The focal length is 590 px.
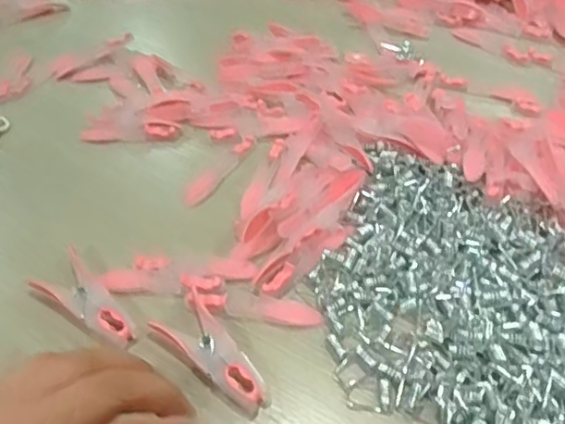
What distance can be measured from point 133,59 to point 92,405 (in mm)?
376

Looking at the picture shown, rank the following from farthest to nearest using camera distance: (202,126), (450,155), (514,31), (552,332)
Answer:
(514,31) > (202,126) > (450,155) > (552,332)

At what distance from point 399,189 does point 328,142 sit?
6.9 cm

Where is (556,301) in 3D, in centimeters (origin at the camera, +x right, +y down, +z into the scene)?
(14.9, 4.9, 32.2)

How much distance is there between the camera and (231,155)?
42.8cm

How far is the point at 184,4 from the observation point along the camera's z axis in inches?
24.97

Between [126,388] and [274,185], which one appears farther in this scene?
[274,185]

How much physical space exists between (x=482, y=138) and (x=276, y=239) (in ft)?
0.54

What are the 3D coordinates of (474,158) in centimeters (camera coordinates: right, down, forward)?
(12.8, -3.5, 39.4)

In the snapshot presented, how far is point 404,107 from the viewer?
17.12 inches

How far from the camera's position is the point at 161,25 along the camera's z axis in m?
0.62

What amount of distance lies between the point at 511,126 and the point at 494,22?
202 mm

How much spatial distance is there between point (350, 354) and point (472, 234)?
0.11 meters

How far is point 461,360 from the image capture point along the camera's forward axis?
0.30m

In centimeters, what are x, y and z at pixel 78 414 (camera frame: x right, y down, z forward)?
(-7.6, 7.5, 21.7)

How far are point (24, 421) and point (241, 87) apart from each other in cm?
33.5

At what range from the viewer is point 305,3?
613 mm

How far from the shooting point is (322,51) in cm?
51.3

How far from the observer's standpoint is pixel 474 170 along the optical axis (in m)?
0.39

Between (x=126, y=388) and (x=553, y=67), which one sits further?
(x=553, y=67)

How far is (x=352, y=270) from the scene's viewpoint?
351mm

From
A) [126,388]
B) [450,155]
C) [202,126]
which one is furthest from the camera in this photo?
[202,126]

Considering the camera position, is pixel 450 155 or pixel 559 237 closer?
pixel 559 237
